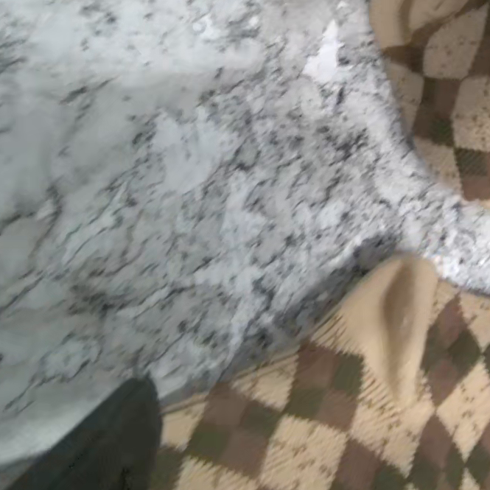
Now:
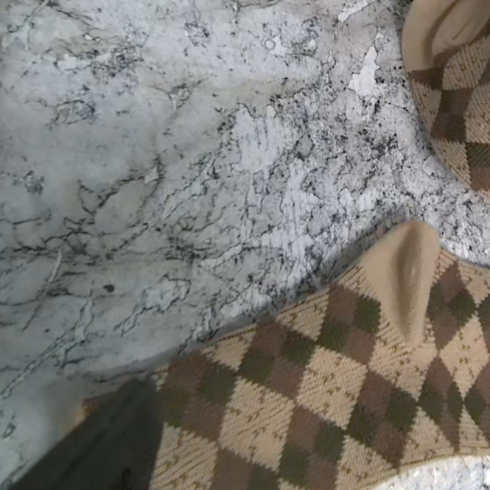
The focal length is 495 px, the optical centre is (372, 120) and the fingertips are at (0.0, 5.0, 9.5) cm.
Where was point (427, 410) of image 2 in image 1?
[420, 486]
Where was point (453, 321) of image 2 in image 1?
[454, 371]
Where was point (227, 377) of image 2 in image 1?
[171, 459]
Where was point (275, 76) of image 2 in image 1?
[206, 67]
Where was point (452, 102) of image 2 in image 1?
[436, 94]
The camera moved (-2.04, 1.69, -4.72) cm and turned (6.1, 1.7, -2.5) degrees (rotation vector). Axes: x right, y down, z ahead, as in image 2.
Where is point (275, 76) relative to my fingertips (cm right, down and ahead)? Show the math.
Match in image 1: (206, 67)
Lens distortion: small
Without the rotation = (206, 67) rotated by (-6.1, -1.7, 2.5) degrees = (192, 112)
Parallax in x = 192 - 275 = -83 px
Pixels from centre = 192 - 372 = -180 px
Depth = (focal length · move right - pixels from centre · move ahead) / parallax = (495 · (-2.04) - (-180) · (-4.72)) / (-83) = (-1009.8 - 849.6) / (-83) = -1859.4 / (-83) = 22.4 cm
Right of the camera = (x - centre x) · depth / focal length = (275 - 372) · 22.4 / 495 = -4.4 cm
Down from the camera = (y - centre y) · depth / focal length = (76 - 120) · 22.4 / 495 = -2.0 cm
From the fingertips = (right, down, depth) - fingertips = (-4.4, -2.0, 22.4) - (0.0, 5.0, 9.5) = (-4.4, -7.0, 12.9) cm
If I closed now, would that point be between the fingertips? no
